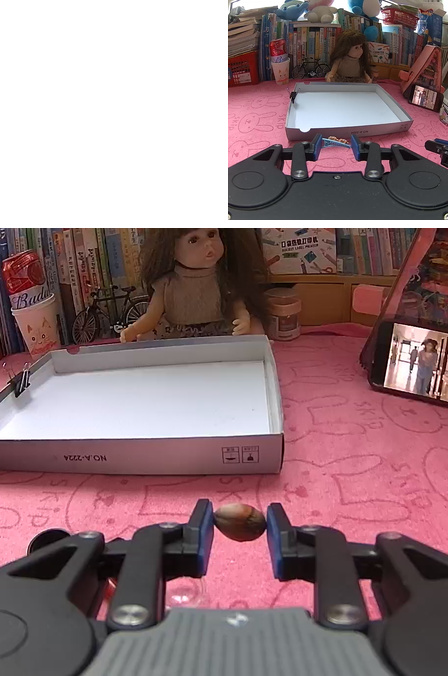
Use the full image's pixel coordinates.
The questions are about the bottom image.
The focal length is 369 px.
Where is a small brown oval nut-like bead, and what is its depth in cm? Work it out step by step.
Pixel: (241, 523)
Edges: (239, 503), (239, 542)
Size in the image = 542 - 503 = 39 px
Actual size ≈ 1.4 cm
Depth = focal length · actual size / size in the image = 369 · 1.4 / 39 = 13.2 cm
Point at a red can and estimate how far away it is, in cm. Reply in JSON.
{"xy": [24, 278], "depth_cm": 46.6}
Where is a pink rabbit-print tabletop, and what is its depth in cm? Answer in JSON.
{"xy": [391, 502], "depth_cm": 23.9}
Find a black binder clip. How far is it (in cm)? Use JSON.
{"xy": [20, 385], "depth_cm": 38.3}
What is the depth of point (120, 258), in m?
0.569
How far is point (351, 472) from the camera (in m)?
0.271
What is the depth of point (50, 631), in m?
0.047
